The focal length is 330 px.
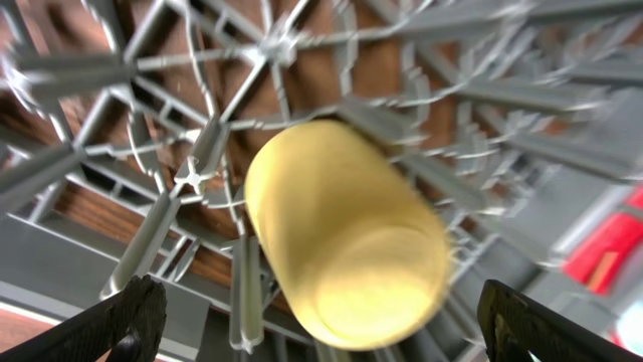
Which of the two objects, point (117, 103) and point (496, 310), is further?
point (117, 103)

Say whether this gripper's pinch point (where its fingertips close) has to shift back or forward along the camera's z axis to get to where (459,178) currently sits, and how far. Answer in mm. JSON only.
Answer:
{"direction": "forward", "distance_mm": 57}

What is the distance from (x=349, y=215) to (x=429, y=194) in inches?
5.31

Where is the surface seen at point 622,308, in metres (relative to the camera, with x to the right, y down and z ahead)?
(0.154, 0.065, 0.166)

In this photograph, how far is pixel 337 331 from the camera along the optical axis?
0.362 ft

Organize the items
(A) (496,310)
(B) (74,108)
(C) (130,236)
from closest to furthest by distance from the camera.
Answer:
(A) (496,310) → (B) (74,108) → (C) (130,236)

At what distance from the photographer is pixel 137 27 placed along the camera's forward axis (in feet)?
0.517

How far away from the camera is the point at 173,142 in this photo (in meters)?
0.179

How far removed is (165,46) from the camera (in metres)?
0.162

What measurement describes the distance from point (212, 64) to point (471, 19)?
12.5 cm

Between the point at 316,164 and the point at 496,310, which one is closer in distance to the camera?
the point at 496,310

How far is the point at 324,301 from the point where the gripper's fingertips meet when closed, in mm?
12

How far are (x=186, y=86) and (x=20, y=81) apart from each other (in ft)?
0.289

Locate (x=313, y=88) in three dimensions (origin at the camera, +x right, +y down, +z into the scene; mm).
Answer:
(-5, -54, 187)

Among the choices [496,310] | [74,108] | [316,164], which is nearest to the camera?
[496,310]

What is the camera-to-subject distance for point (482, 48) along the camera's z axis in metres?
0.190

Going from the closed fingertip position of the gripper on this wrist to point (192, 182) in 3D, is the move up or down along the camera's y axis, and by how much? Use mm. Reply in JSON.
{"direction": "up", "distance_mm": 34}

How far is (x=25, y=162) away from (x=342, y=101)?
149mm

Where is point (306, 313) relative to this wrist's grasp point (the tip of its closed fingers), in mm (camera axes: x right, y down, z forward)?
(-4, 9, 12)

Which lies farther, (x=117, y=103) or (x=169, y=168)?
(x=169, y=168)

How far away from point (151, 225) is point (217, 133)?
0.054 meters

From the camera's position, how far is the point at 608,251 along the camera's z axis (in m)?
0.296

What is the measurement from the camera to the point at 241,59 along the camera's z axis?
0.173 meters

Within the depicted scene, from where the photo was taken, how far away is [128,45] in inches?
6.27

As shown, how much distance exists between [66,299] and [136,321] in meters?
0.102

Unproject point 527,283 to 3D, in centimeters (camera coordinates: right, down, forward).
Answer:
(13.4, 6.6, 21.0)

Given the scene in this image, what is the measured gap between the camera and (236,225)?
204 mm
